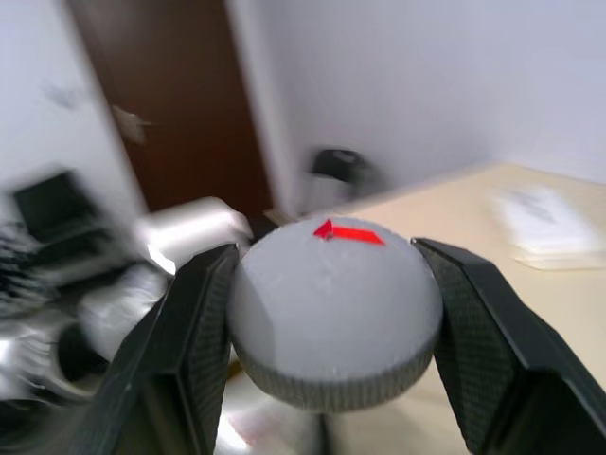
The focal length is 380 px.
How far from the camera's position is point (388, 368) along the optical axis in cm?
6.9

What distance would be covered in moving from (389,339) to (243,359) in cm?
3.1

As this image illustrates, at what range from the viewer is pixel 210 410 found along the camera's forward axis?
0.224 ft

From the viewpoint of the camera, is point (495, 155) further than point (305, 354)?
Yes

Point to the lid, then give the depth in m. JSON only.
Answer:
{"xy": [333, 318], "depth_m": 0.074}

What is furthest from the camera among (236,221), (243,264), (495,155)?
(495,155)

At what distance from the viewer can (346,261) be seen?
8.4 cm

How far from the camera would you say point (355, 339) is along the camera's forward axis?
0.234 feet

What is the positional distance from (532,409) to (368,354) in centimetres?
2.8

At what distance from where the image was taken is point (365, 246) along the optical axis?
0.287 ft

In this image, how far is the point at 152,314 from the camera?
67mm

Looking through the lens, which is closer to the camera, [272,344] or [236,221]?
[272,344]

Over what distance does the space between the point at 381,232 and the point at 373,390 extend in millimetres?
38

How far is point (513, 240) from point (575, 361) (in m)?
0.524

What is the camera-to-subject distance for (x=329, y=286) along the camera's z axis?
7.9 cm

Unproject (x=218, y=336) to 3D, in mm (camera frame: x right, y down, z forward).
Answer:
(-16, 23, 75)

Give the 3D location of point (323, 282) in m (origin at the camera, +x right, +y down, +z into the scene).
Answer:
(0.005, 0.012, 0.080)

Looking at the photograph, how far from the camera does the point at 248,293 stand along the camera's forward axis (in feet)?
0.270
